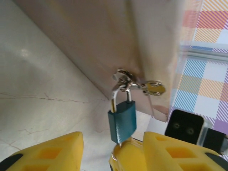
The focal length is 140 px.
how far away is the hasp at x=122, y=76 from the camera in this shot 97 mm.
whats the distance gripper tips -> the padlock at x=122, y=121 13 mm.
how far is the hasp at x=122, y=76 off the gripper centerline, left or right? Right: 7 mm.
